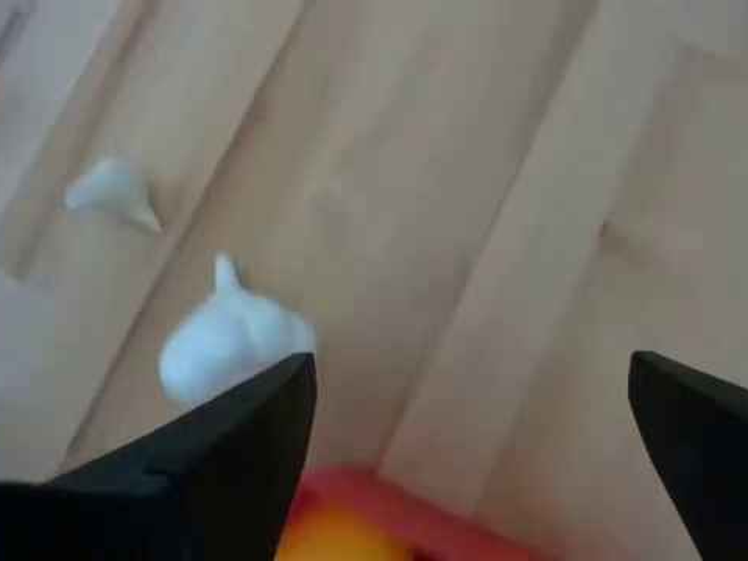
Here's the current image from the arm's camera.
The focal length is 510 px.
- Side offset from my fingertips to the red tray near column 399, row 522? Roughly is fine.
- left by 0.02m
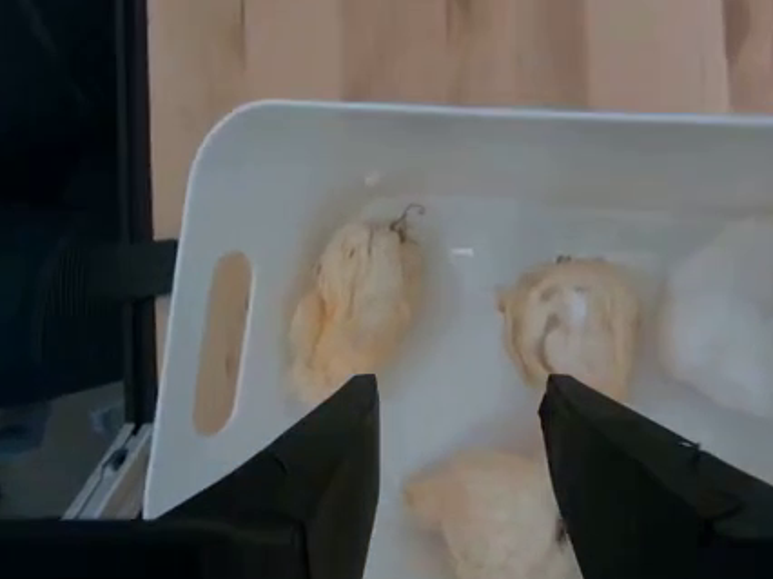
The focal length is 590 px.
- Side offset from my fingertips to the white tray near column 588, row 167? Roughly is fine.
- right by 0.05m
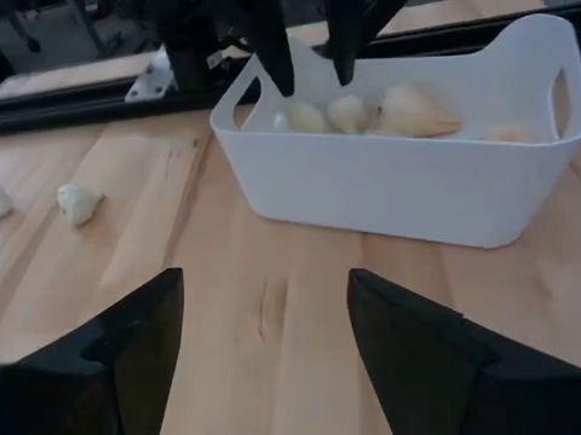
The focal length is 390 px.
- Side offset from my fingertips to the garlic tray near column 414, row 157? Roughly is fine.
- right by 0.08m
